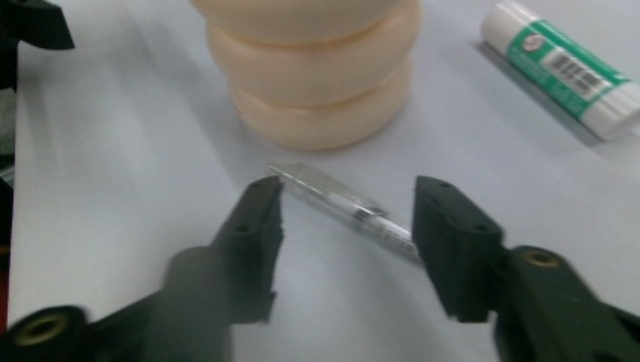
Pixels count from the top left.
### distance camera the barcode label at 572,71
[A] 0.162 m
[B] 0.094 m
[A]

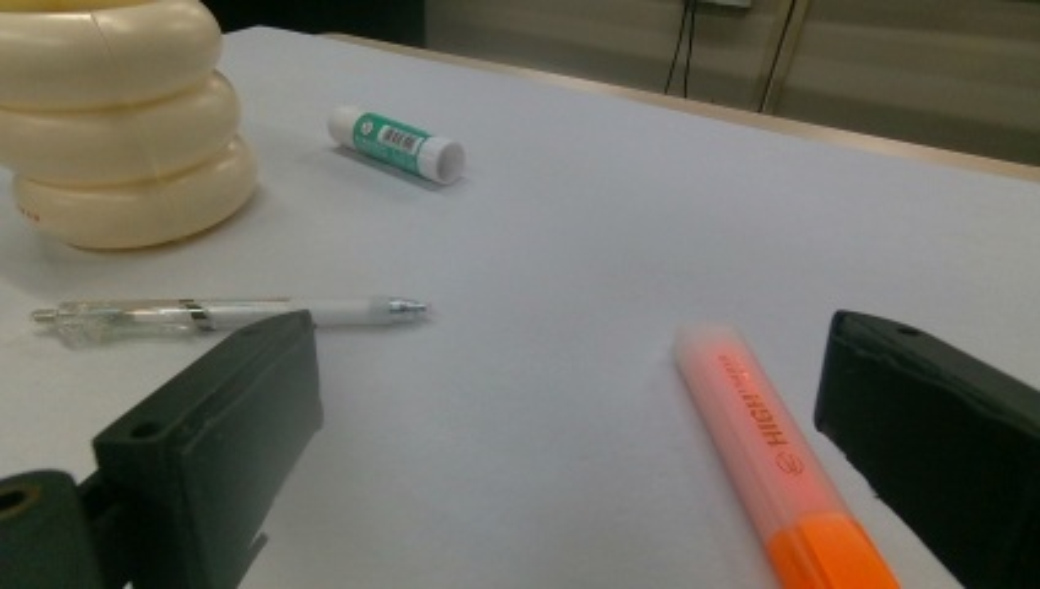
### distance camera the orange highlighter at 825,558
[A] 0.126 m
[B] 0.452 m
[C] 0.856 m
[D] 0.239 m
[A]

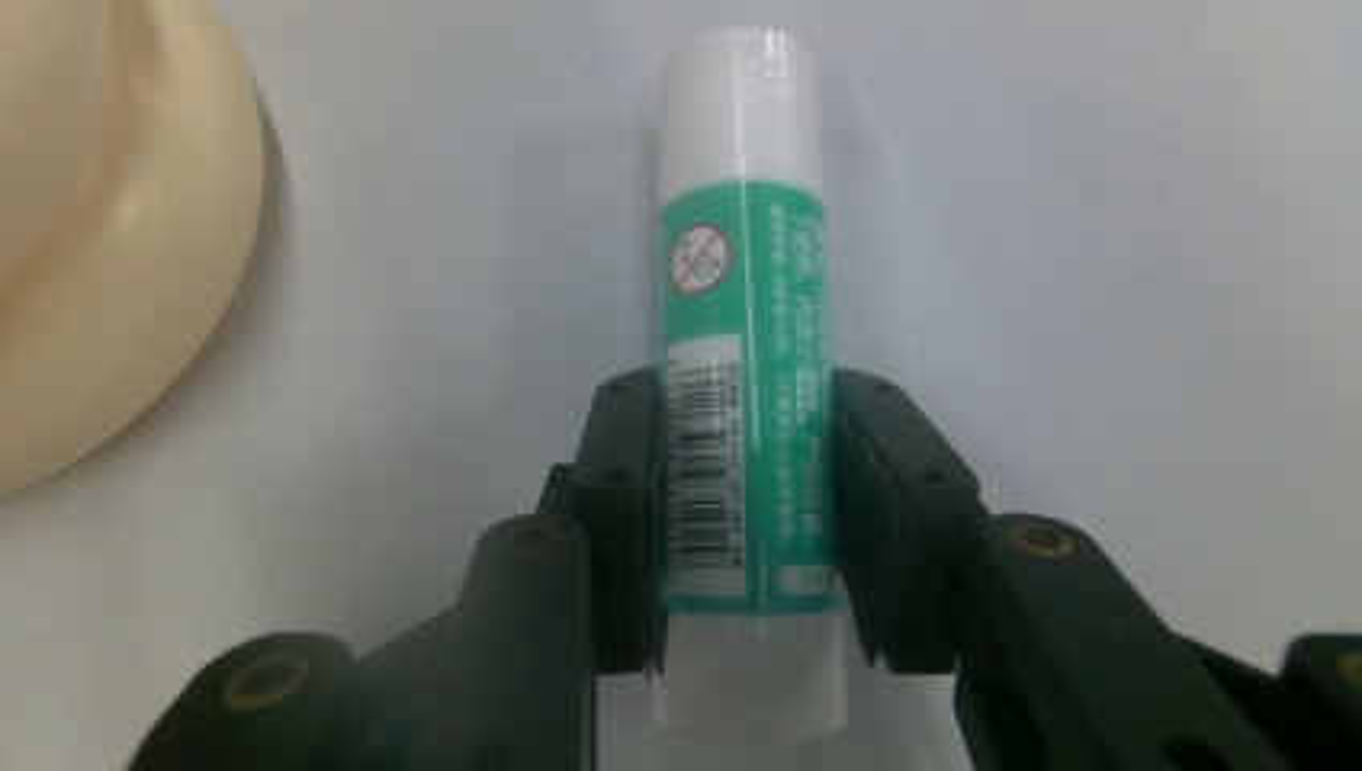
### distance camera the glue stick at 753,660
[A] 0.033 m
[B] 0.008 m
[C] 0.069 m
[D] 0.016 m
[C]

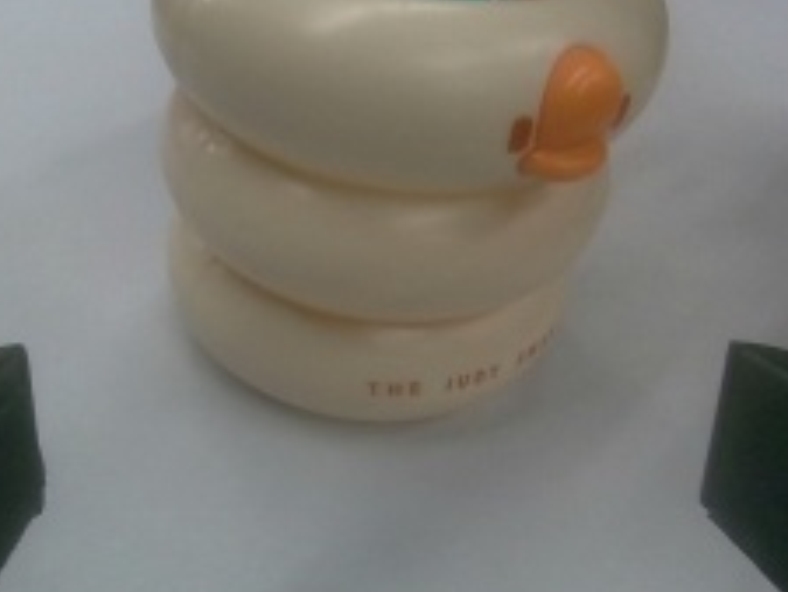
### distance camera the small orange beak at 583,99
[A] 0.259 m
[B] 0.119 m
[B]

